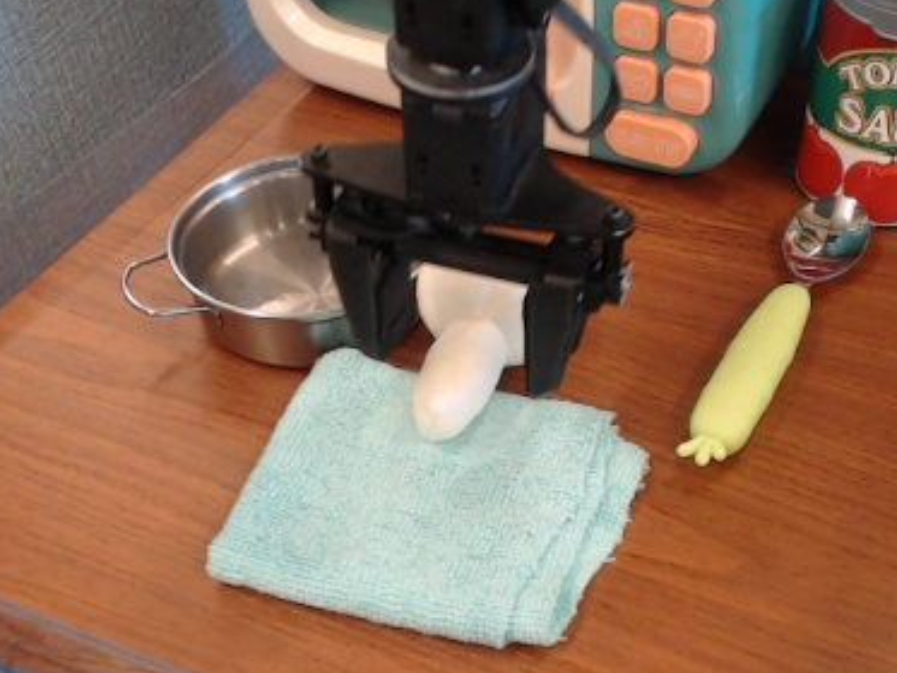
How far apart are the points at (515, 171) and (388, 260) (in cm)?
5.5
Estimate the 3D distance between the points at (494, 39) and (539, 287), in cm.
7.5
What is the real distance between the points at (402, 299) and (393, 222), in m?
0.037
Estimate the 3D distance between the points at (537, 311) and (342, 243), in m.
0.063
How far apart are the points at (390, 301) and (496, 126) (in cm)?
8.8
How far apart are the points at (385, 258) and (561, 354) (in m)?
0.063
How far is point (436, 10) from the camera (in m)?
0.377
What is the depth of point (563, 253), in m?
0.426
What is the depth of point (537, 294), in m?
0.428
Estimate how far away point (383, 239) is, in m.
0.446
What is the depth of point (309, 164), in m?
0.435
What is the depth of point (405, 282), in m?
0.476
